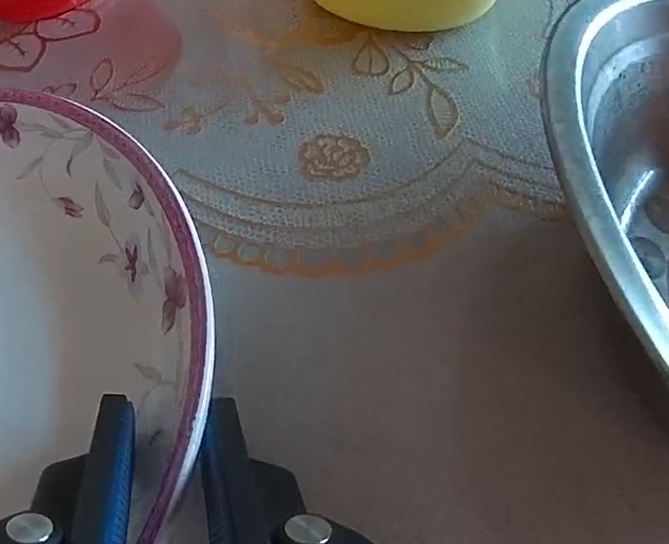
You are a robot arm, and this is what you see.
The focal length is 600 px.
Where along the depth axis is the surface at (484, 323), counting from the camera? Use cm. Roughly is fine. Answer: Approx. 15cm
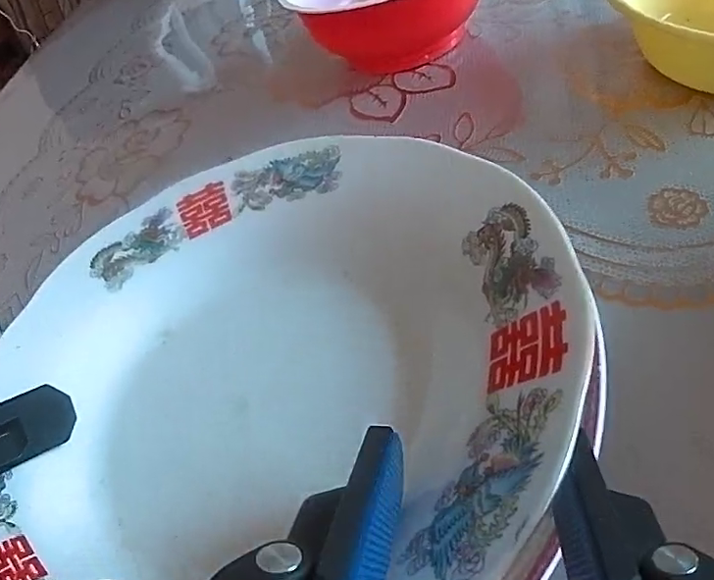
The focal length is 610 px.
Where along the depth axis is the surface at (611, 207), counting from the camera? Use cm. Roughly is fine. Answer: Approx. 20cm
